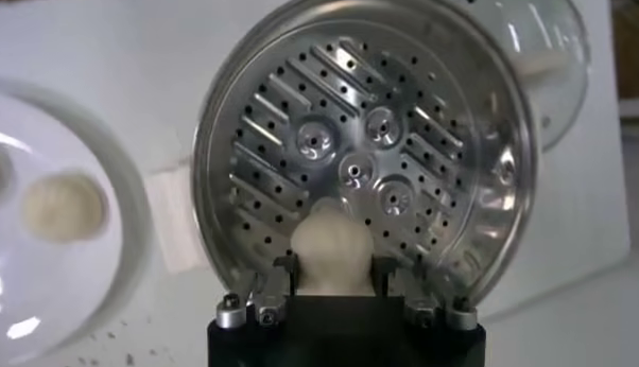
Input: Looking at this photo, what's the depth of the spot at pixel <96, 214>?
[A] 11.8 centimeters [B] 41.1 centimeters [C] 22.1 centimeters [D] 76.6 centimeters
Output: B
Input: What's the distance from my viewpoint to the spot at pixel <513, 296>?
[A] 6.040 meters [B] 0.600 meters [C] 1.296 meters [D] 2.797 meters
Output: B
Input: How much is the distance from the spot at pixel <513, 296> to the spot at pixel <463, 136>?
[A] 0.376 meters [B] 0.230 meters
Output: A
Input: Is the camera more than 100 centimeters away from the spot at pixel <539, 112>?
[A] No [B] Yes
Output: A
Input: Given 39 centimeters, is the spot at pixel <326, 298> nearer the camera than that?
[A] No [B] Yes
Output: B
